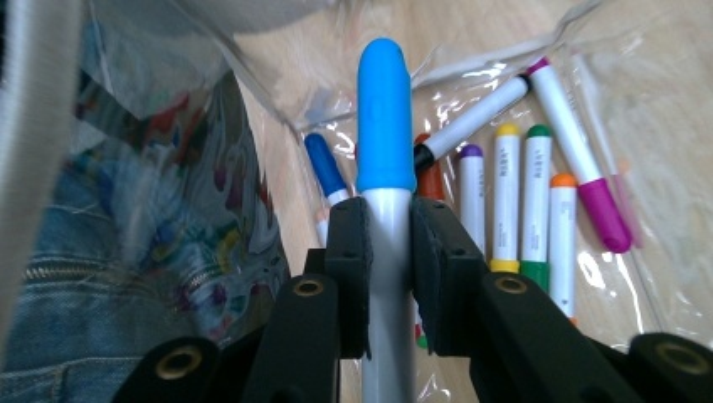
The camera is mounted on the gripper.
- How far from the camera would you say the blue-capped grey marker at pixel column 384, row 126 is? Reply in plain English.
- The camera is 12.1 centimetres from the blue-capped grey marker at pixel column 384, row 126.
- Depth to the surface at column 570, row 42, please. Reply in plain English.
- Maybe 25.2 centimetres.
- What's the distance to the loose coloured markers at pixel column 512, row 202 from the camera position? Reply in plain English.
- The loose coloured markers at pixel column 512, row 202 sits about 23.1 centimetres away.
